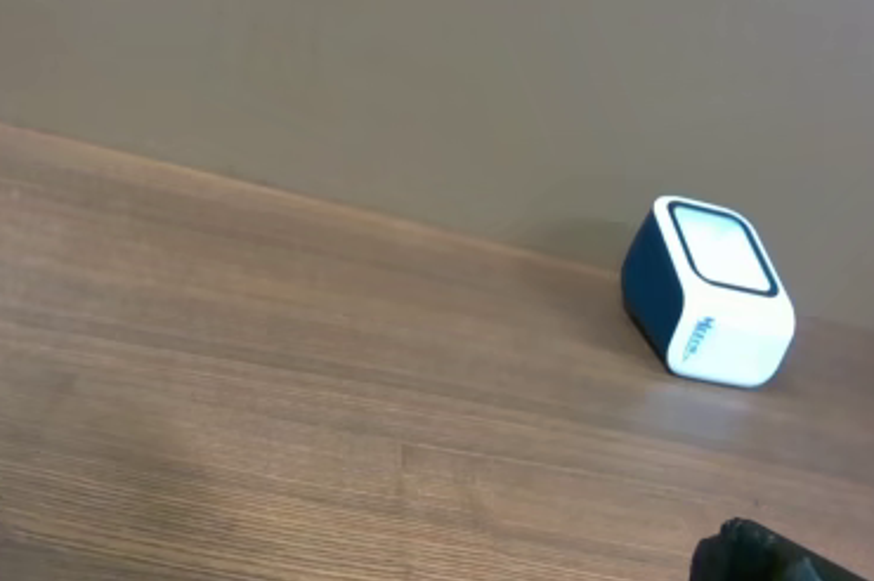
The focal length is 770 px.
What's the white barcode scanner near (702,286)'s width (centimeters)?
Approximately 12.1 cm.
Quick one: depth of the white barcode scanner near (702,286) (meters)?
Approximately 0.515 m.
